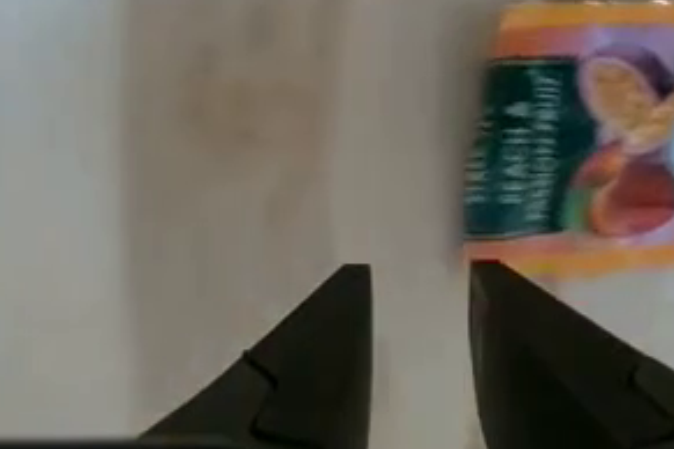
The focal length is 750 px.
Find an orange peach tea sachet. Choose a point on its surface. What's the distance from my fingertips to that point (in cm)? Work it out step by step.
Where the fingertips would meet: at (425, 300), depth ≈ 11.0 cm
Orange peach tea sachet: at (617, 165), depth ≈ 17.9 cm
Forward = object depth - fingertip depth = 17.9 - 11.0 = 6.9 cm
Right of the fingertips ≈ 5.2 cm
Down from the fingertips ≈ -2.0 cm
Total distance = √(forward² + right² + down²) = √(6.9² + 5.2² + (-2.0)²) = 8.9 cm
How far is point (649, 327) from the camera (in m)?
0.199
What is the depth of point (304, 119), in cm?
16.7
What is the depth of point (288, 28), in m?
0.160
